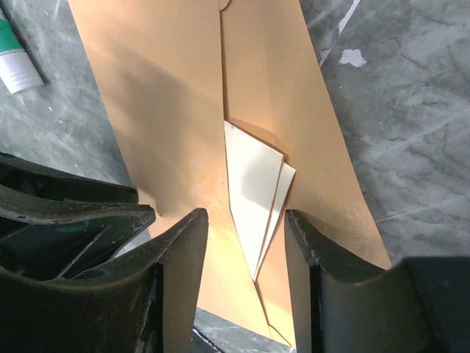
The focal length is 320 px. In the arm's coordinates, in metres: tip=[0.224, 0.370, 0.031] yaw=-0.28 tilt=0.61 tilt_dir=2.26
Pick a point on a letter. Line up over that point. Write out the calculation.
Letter: pixel (252, 183)
Spot straight below the gripper: (262, 198)
Error right in the image ≈ -0.005 m
Error up in the image ≈ 0.008 m
Image right, in the arm's axes = (cos(yaw), sin(yaw)) = (cos(-0.28), sin(-0.28)) = (0.961, -0.276)
Image up, in the arm's axes = (-sin(yaw), cos(yaw)) = (0.276, 0.961)
Move = error right × image right + error up × image up = -0.005 × (0.961, -0.276) + 0.008 × (0.276, 0.961) = (-0.003, 0.009) m
Goal = tip + move = (0.224, 0.370) + (-0.003, 0.009) = (0.221, 0.379) m
Length of the move = √((-0.003)² + 0.009²) = 0.009 m
Lined up before the move (within 0.02 m)? 0.009 < 0.02, so yes
